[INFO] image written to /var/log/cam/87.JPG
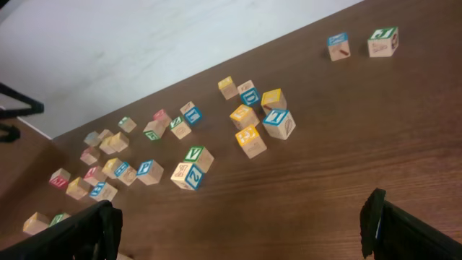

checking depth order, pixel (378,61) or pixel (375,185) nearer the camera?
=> The closer one is pixel (375,185).
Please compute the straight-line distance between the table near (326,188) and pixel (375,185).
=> I get 5 cm.
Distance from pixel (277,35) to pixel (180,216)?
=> roughly 47 cm
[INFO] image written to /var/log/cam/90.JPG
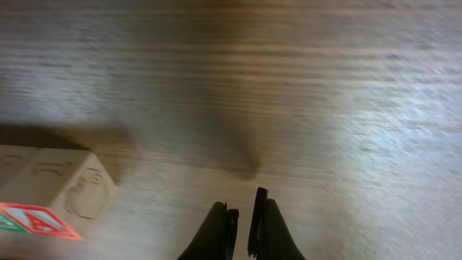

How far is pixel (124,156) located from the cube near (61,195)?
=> They're about 3 cm apart.
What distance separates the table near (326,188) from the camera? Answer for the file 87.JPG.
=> The camera is 26 cm from the table near (326,188).
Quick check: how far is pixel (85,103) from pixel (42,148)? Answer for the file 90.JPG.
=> My estimate is 5 cm.
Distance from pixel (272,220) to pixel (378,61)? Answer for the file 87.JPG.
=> About 29 cm, straight-line.
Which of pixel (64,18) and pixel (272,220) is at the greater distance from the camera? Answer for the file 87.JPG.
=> I'd go with pixel (64,18).
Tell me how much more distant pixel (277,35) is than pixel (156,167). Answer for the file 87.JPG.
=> It's 16 cm farther away.
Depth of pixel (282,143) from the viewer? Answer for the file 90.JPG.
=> Somewhere near 9 cm.
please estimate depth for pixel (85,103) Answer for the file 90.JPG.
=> I'd say 9 cm.
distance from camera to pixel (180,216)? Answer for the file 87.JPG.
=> 33 cm.
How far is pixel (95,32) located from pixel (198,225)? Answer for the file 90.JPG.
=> roughly 12 cm
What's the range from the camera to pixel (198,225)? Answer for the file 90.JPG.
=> Depth: 15 cm.
